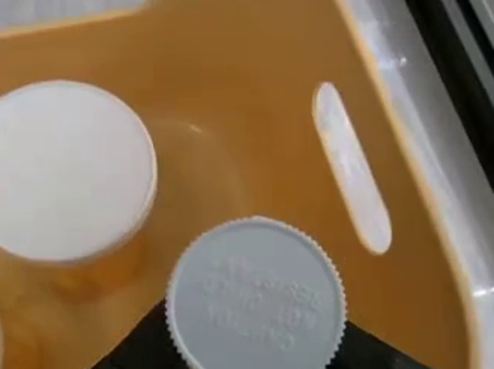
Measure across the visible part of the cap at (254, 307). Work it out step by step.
True size ≈ 2.6 cm
Edge pixels: (167, 307), (344, 307)
Apparent size = 344 - 167 = 177 px
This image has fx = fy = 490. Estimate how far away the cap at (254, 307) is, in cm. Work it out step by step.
Depth = focal length × true size / apparent size = 490 × 2.6 / 177 = 7.2 cm
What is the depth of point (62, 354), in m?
0.158
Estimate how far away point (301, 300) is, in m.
0.070
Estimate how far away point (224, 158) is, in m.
0.176
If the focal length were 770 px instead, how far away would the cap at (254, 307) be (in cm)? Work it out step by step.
Depth = focal length × true size / apparent size = 770 × 2.6 / 177 = 11.3 cm
